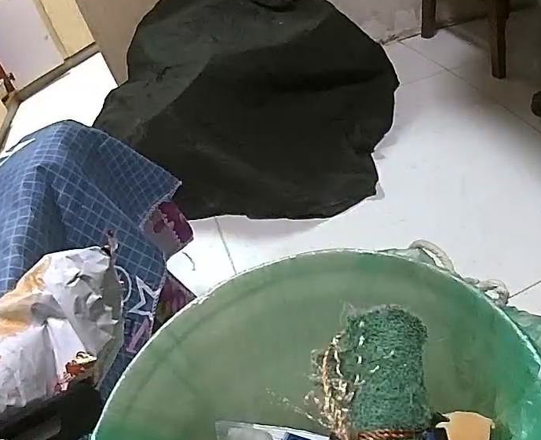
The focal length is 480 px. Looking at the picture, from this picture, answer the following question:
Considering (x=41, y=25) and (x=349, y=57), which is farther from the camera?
(x=41, y=25)

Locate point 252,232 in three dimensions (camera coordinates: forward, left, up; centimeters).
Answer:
(103.9, 3.9, -2.5)

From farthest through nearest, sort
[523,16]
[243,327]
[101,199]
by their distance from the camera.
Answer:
[523,16], [101,199], [243,327]

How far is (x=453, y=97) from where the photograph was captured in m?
1.190

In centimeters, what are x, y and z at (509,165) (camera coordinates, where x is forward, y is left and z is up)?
(94.2, -49.8, 13.6)

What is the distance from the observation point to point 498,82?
3.911 ft

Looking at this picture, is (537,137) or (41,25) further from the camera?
(41,25)

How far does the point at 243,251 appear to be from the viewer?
1.007 m

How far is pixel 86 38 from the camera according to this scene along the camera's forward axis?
2.775 metres

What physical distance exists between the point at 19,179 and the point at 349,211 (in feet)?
2.294

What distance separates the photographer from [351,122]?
1132 millimetres

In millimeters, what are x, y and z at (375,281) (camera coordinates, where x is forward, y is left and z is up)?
(253, -56, -33)

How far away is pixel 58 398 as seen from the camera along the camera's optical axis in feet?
0.441

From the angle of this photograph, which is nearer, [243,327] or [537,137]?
[243,327]

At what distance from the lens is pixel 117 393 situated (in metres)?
0.240

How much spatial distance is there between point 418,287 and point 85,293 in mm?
162

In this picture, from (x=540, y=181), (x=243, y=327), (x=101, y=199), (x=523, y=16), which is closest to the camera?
(x=243, y=327)

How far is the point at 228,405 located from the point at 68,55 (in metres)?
3.079

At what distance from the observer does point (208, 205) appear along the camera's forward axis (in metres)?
1.102

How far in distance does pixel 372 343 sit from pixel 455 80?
1.290 meters

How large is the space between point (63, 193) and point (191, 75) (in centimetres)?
68.3

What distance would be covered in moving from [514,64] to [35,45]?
272.3 centimetres

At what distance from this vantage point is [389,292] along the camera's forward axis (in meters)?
0.250
